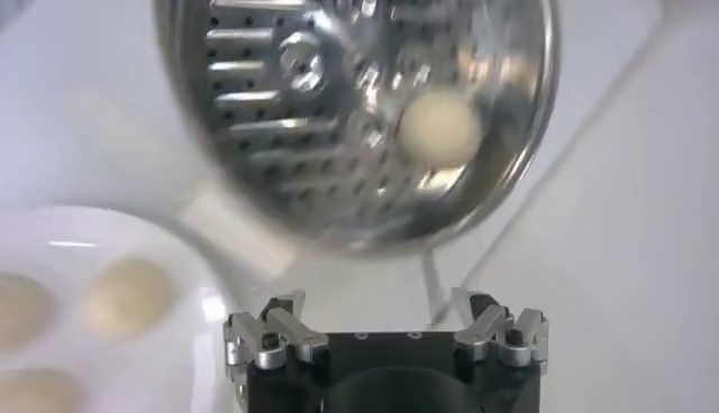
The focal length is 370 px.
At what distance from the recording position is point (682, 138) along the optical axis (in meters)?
0.70

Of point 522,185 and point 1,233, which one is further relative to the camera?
point 522,185

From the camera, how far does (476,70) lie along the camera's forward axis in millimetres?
353

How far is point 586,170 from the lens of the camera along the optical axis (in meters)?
0.62

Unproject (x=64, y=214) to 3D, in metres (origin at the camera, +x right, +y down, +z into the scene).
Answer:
(-0.292, 0.001, 0.358)

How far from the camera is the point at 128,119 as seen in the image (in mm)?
385

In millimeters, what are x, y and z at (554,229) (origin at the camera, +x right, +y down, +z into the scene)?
(318, 27, 611)

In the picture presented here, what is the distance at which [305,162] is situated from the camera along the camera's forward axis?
0.31m

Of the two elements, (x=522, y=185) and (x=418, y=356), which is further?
(x=522, y=185)

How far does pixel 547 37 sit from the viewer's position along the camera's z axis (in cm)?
30.3

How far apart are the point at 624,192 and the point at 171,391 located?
77.1 cm

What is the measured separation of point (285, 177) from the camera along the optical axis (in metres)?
0.31

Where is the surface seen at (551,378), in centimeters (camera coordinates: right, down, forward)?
(33.6, 29.4, 65.4)

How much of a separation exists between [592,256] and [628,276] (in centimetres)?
11.3

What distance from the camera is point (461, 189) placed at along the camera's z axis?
0.33 m

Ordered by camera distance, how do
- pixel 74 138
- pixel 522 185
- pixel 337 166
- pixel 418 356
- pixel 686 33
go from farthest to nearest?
pixel 686 33 > pixel 522 185 > pixel 74 138 > pixel 337 166 > pixel 418 356

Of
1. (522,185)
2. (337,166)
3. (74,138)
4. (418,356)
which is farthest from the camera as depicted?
(522,185)

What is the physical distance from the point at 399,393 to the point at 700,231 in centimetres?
93.4

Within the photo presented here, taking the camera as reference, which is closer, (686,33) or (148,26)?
(148,26)

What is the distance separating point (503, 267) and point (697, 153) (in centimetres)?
49.7

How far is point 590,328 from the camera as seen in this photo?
0.67 meters

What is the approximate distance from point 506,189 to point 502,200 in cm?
1.0

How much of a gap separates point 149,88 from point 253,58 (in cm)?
17.3
